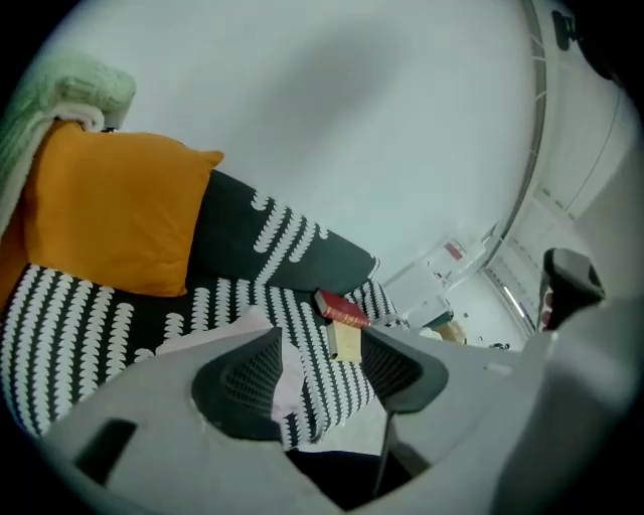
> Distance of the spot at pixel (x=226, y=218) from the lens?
~38.0cm
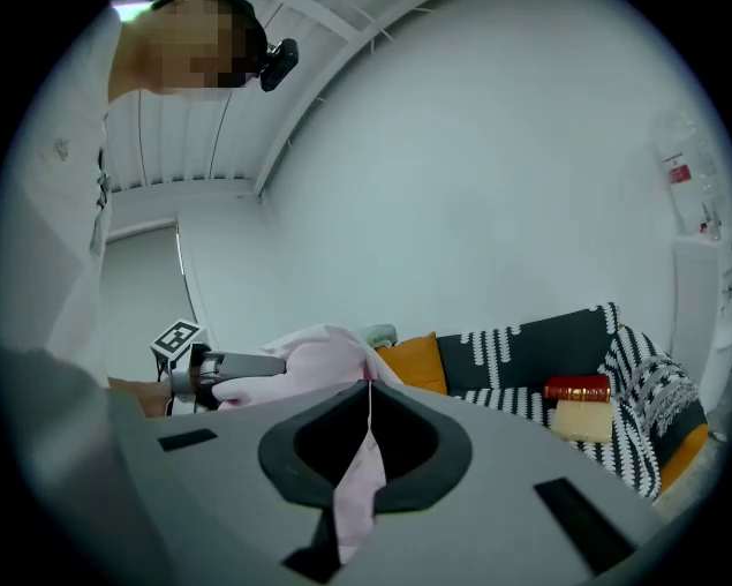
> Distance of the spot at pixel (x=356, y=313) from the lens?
~137.2cm
